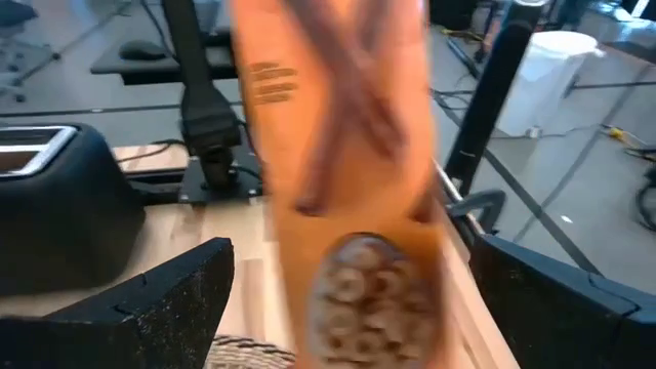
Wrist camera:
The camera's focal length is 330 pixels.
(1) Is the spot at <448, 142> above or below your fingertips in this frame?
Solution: above
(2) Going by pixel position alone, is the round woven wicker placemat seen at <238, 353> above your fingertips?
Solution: no
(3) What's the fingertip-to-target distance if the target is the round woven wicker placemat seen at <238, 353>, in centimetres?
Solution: 32.4 centimetres
